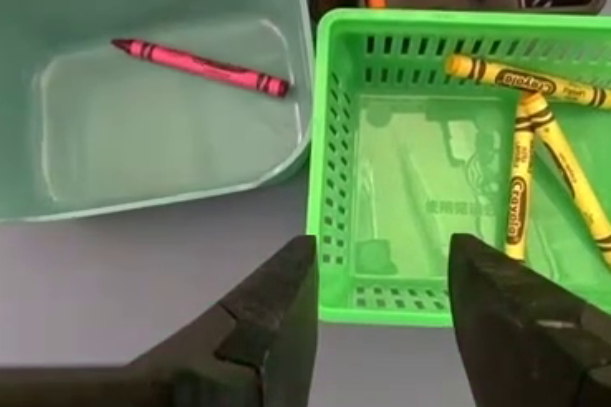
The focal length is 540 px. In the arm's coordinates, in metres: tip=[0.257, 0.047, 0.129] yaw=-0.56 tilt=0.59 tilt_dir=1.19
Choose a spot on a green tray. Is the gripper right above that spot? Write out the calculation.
Green tray: at (411, 126)
Going straight down, the gripper lands at: (393, 280)
Offset right in the image ≈ 0.009 m
Offset up in the image ≈ 0.070 m
Image right, in the arm's axes = (cos(yaw), sin(yaw)) = (cos(-0.56), sin(-0.56)) = (0.847, -0.531)
Image up, in the arm's axes = (-sin(yaw), cos(yaw)) = (0.531, 0.847)
Move = offset right × image right + offset up × image up = 0.009 × (0.847, -0.531) + 0.070 × (0.531, 0.847) = (0.045, 0.055) m
New position = tip + move = (0.257, 0.047) + (0.045, 0.055) = (0.302, 0.102) m
Length of the move = √(0.045² + 0.055²) = 0.071 m
Lined up (within 0.02 m)? 0.071 ≥ 0.02, so no
